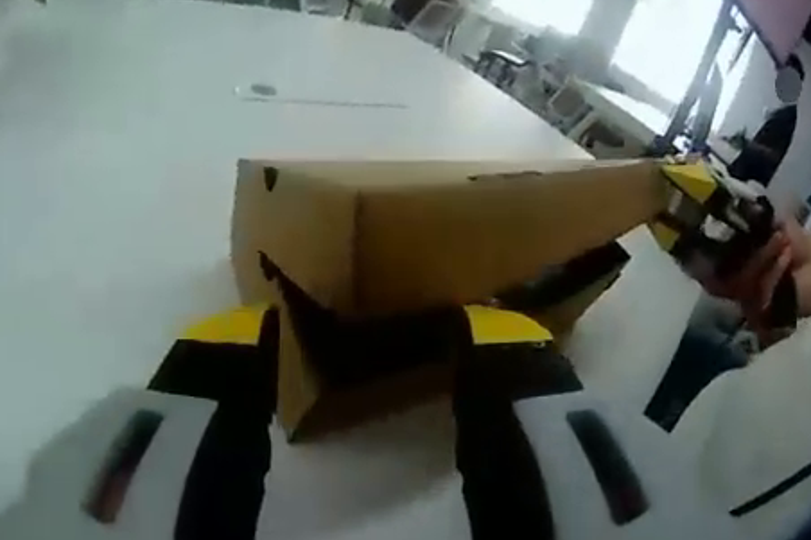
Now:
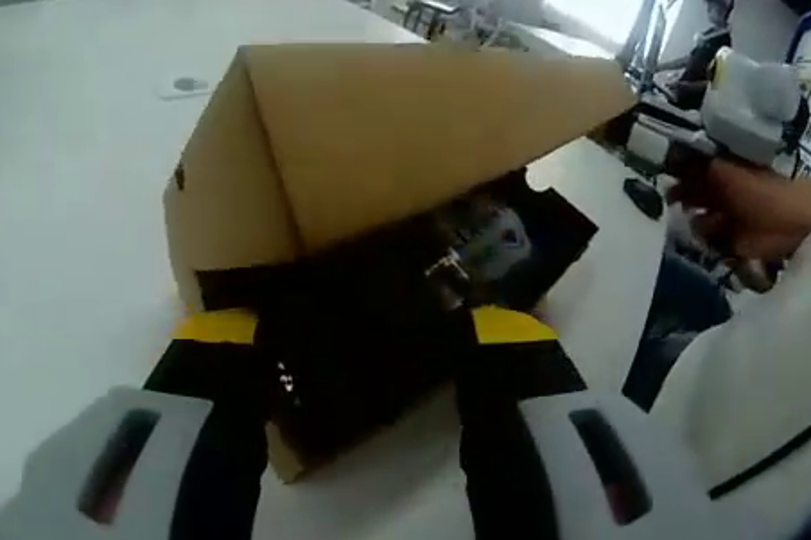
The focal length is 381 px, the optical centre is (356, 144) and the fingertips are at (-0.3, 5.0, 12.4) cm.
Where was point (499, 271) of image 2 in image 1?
[524, 284]
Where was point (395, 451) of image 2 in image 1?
[403, 433]
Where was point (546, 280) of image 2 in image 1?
[576, 298]
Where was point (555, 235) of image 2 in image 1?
[587, 261]
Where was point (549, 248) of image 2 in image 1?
[578, 268]
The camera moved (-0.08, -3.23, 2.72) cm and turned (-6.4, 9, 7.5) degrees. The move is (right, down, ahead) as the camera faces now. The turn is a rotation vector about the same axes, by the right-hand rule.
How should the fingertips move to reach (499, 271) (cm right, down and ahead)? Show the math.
Same point in image 1: (524, 284)
Lens distortion: significant, but it mostly cancels in the depth
Corrected for the turn = (524, 284) rotated by (6.4, -9, -7.5) degrees = (465, 214)
Disparity in y = 214 - 271 = -57 px
Pixels from centre = 214 - 144 = 70 px
Depth = (focal length · move down - pixels from centre · move ahead) / disparity = (381 · (-3.23) - 70 · 2.72) / (-57) = (-1230.63 - 190.4) / (-57) = -1421.03 / (-57) = 24.9 cm
Right of the camera ≈ 10.3 cm
Down from the camera ≈ 9.1 cm
Offset = (right, down, depth) - fingertips = (10.3, 9.1, 24.9) - (-0.3, 5.0, 12.4) = (10.6, 4.1, 12.5) cm
Would closing now pinch that exact spot? no
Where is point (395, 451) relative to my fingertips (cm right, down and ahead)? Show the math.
Same point in image 1: (403, 433)
Lens distortion: too large to triangulate
Estimated depth ≈ 17.8 cm
Right of the camera ≈ 2.4 cm
Down from the camera ≈ 19.0 cm
Offset = (right, down, depth) - fingertips = (2.4, 19.0, 17.8) - (-0.3, 5.0, 12.4) = (2.7, 14.0, 5.4) cm
Would closing now pinch that exact spot? no
